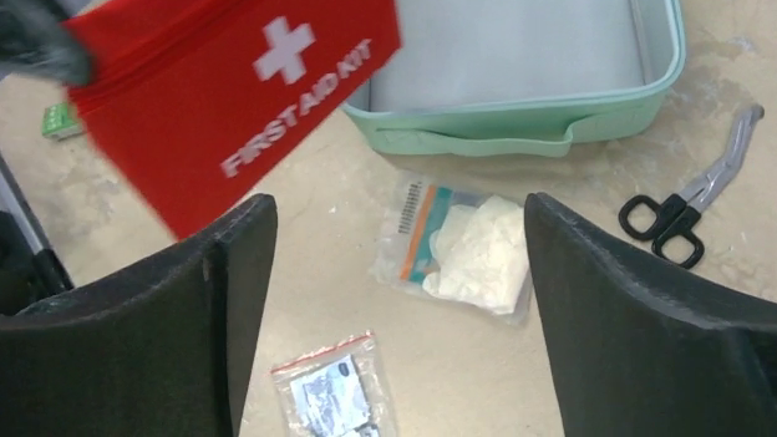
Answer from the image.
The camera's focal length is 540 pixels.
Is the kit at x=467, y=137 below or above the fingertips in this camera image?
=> Above
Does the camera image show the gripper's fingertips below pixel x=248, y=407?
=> No
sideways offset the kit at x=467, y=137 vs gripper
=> 0.048 m right
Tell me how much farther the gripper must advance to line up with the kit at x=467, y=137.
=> Approx. 0.180 m
